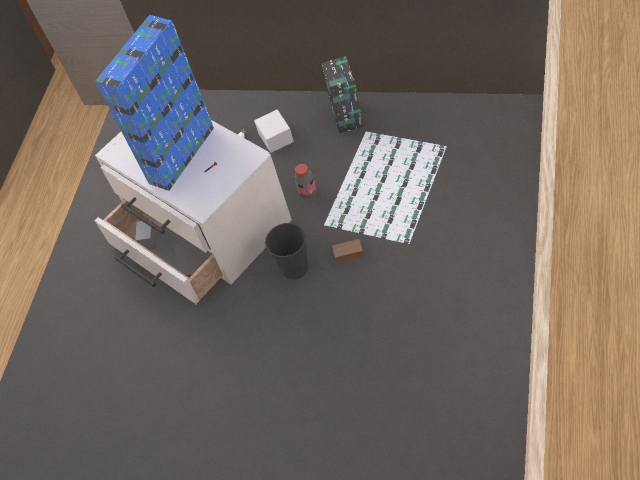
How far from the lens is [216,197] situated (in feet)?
6.144

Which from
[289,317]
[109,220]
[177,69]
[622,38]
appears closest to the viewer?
[177,69]

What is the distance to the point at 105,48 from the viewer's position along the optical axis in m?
3.207

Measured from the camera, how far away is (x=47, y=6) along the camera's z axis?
3079mm

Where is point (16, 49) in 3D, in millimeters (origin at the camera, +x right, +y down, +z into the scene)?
(-1151, -723, 3367)

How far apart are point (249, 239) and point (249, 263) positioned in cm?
7.4

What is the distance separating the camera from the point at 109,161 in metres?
1.982

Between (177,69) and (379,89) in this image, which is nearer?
(177,69)

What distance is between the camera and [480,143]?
2.150 metres

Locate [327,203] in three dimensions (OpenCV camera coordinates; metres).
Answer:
(0.018, -0.087, 2.123)

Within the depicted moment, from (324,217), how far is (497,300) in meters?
0.458

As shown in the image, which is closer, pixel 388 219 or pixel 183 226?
pixel 183 226

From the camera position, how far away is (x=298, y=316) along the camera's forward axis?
6.428ft

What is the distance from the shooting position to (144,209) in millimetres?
2011

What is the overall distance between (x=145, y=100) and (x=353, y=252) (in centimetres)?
58.1

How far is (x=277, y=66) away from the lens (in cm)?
259.4

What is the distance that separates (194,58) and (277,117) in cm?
52.4
